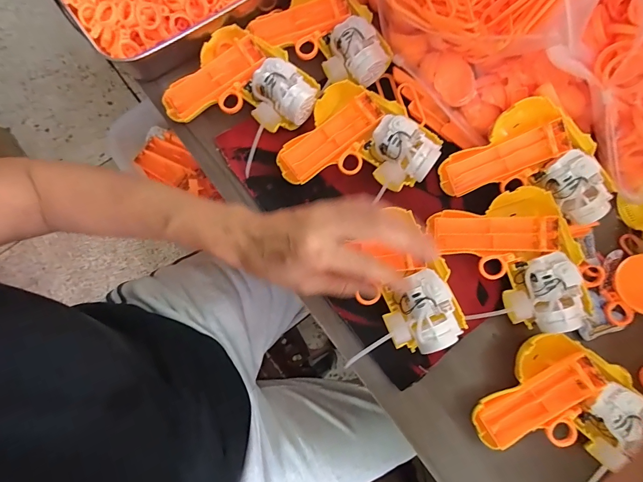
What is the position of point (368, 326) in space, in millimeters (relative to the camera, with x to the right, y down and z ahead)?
(46, 85, 345)

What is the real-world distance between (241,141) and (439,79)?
0.727 feet

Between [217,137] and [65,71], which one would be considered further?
[65,71]

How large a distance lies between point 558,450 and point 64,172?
50.1 cm

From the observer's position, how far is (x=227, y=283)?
1.537 ft

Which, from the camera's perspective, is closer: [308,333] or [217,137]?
[217,137]

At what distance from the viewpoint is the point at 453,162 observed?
35.6 cm

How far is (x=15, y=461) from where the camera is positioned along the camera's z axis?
0.548 ft

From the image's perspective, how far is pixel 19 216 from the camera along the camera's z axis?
0.902ft

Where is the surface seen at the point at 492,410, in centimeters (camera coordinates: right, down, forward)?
(15.7, 15.5, 32.0)

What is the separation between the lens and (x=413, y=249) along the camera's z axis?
0.248 metres

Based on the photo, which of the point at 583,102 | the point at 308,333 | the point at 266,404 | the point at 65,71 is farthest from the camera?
the point at 65,71

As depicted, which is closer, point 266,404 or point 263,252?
point 263,252

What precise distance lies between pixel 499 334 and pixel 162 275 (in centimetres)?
41.9

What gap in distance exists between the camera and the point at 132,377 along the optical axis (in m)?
0.261

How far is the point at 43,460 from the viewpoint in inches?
6.94

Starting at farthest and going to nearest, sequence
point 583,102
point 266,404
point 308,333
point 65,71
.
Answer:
point 65,71, point 308,333, point 266,404, point 583,102

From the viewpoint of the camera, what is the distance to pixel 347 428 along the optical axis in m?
0.458

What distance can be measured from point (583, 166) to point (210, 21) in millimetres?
396

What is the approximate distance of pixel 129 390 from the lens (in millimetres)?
250

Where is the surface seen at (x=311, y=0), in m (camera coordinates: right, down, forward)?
(-0.011, -0.268, 0.389)

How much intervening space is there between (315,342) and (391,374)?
2.325ft

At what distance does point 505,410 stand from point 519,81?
1.053 ft
